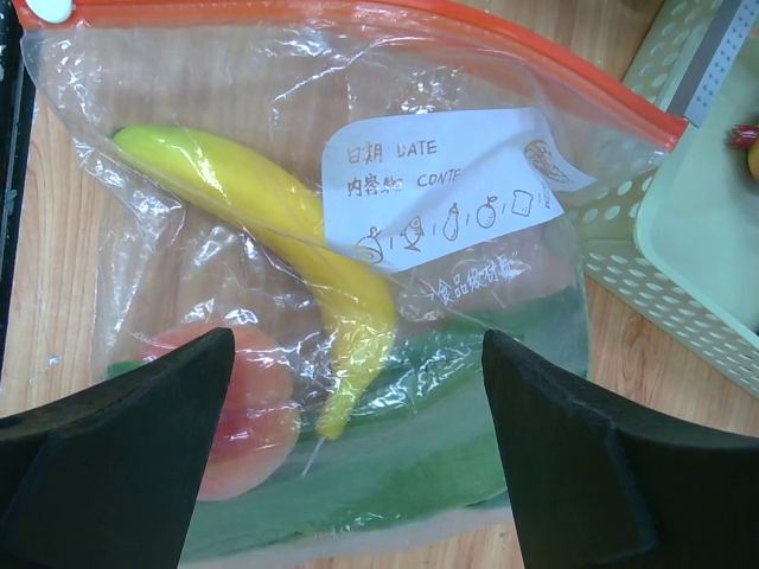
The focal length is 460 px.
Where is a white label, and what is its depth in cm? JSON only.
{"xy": [420, 189], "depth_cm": 15.5}
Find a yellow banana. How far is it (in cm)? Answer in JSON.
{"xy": [206, 168], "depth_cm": 18.1}
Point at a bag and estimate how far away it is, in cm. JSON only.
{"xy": [340, 178], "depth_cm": 15.0}
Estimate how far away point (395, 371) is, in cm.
19.9
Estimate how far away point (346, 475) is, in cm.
19.8
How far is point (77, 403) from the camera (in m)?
0.085
